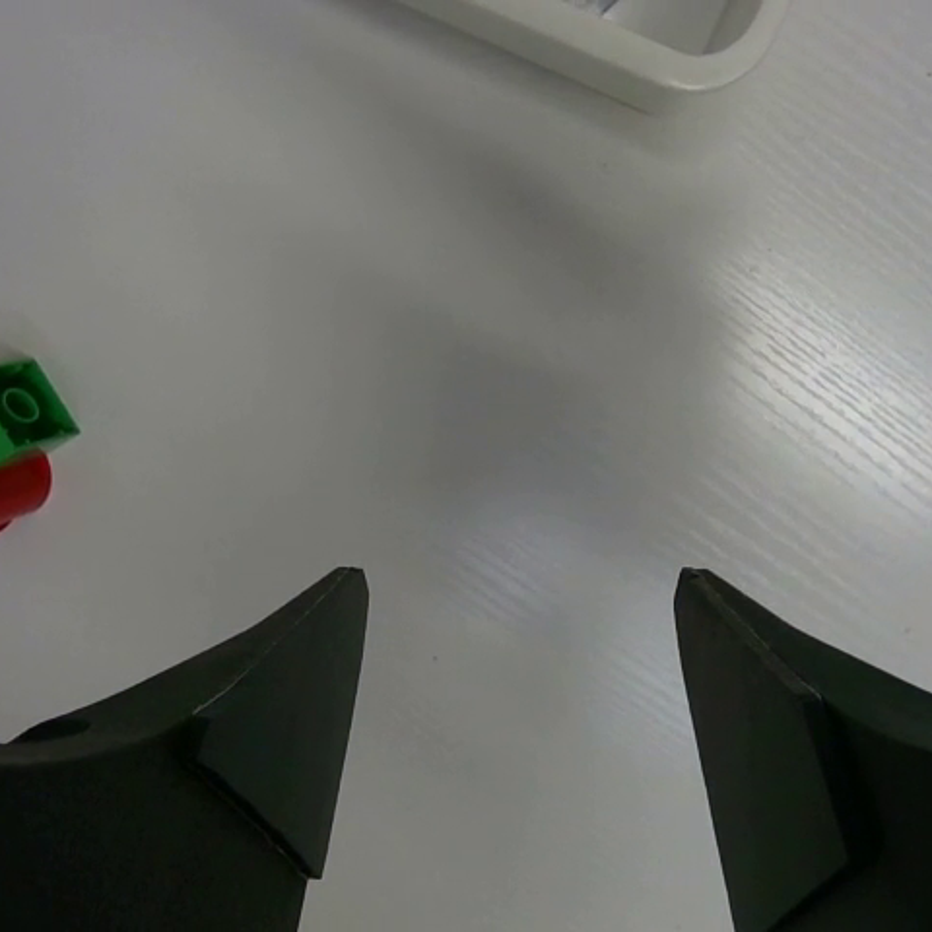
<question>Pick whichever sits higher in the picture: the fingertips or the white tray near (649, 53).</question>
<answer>the white tray near (649, 53)</answer>
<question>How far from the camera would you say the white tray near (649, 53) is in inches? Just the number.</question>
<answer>5.5</answer>
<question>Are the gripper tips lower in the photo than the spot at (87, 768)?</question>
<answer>nope</answer>
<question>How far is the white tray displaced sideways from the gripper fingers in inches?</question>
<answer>1.0 to the right</answer>
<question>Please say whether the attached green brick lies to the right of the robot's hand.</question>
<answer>nope</answer>
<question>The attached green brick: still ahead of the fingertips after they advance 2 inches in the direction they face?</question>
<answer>yep</answer>
